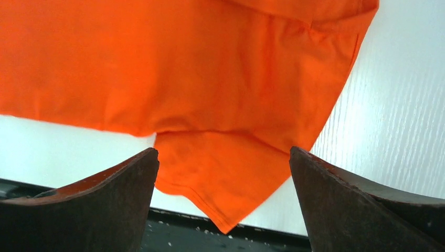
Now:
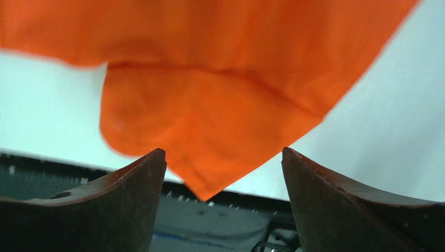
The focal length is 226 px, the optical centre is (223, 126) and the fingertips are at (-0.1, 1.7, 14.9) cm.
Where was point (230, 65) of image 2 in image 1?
[231, 127]
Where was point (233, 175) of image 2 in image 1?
[244, 210]
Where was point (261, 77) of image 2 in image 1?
[252, 133]
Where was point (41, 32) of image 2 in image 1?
[122, 118]
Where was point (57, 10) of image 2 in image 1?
[131, 105]
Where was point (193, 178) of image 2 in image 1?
[214, 214]
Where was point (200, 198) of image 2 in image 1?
[221, 231]
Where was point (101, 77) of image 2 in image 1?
[152, 142]
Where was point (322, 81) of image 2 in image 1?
[292, 131]
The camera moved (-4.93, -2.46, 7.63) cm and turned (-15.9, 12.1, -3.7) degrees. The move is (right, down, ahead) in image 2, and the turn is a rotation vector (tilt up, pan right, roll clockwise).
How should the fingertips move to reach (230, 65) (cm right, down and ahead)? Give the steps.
In image 1: (231, 127)
Lens distortion: small
Without the rotation = (231, 127) rotated by (15.9, -12.1, 3.7) degrees = (184, 61)
Shift in x = 184 − 230 = -46 px
Pixels from centre = 184 − 223 = -39 px
Depth = (focal length × move right − pixels from centre × move ahead) ÷ shift = (226 × (-4.93) − (-39) × 7.63) ÷ (-46) = (-1114.18 − (-297.57)) ÷ (-46) = -816.61 ÷ (-46) = 17.8 cm
Right of the camera = (x − centre x) × depth ÷ focal length = (230 − 223) × 17.8 ÷ 226 = 0.6 cm
Down from the camera = (y − centre y) × depth ÷ focal length = (65 − 126) × 17.8 ÷ 226 = -4.8 cm
From the fingertips = (right, down, depth) − fingertips = (0.6, -4.8, 17.8) − (-0.1, 1.7, 14.9) = (0.7, -6.5, 2.9) cm
Between the fingers? no
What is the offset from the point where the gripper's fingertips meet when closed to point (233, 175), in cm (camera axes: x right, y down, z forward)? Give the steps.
In image 1: (244, 210)
Lens distortion: small
Without the rotation = (244, 210) rotated by (15.9, -12.1, 3.7) degrees = (193, 143)
Shift in x = 193 − 233 = -40 px
Pixels from centre = 193 − 223 = -30 px
Depth = (focal length × move right − pixels from centre × move ahead) ÷ shift = (226 × (-4.93) − (-30) × 7.63) ÷ (-40) = (-1114.18 − (-228.9)) ÷ (-40) = -885.28 ÷ (-40) = 22.1 cm
Right of the camera = (x − centre x) × depth ÷ focal length = (233 − 223) × 22.1 ÷ 226 = 1.0 cm
Down from the camera = (y − centre y) × depth ÷ focal length = (175 − 126) × 22.1 ÷ 226 = 4.8 cm
From the fingertips = (right, down, depth) − fingertips = (1.0, 4.8, 22.1) − (-0.1, 1.7, 14.9) = (1.1, 3.1, 7.2) cm
Between the fingers? no
